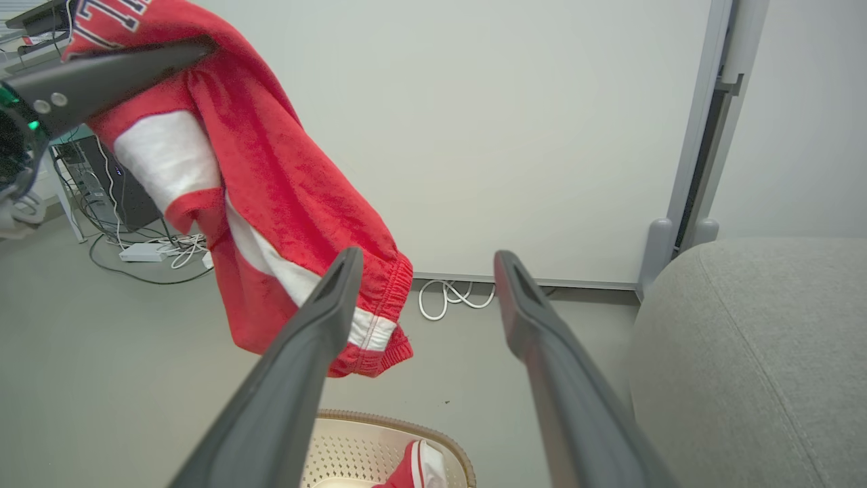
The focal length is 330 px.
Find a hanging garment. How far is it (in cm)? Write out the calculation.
Location: (271, 204)
Opposite edges: (174, 226), (309, 136)
Size in pixels = sqrt((309 - 174)**2 + (226 - 136)**2) = 162 px
Real size ~ 7.0 cm
Distance = focal length * real size / size in pixels = 330 * 7.0 / 162 = 14.3 cm
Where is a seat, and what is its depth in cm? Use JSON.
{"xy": [758, 339], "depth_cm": 26.0}
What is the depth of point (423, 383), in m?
0.648
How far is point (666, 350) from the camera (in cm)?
35.7
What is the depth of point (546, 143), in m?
0.611
